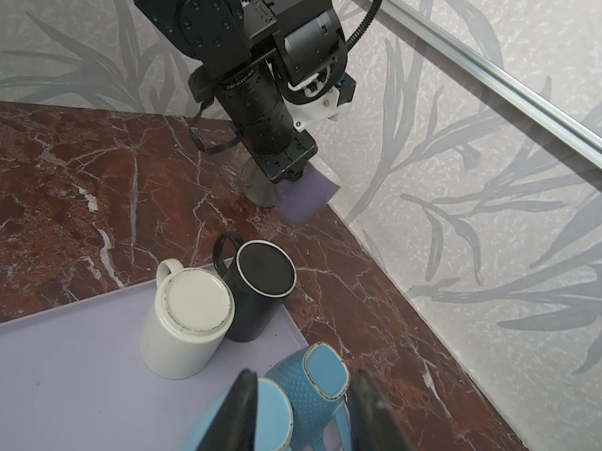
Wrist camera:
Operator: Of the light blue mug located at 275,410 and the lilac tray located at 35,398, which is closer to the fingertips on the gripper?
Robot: light blue mug
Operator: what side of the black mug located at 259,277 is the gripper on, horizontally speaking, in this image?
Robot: right
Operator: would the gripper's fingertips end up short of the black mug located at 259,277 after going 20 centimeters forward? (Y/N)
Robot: Y.
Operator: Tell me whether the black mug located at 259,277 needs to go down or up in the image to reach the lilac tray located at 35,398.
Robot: down
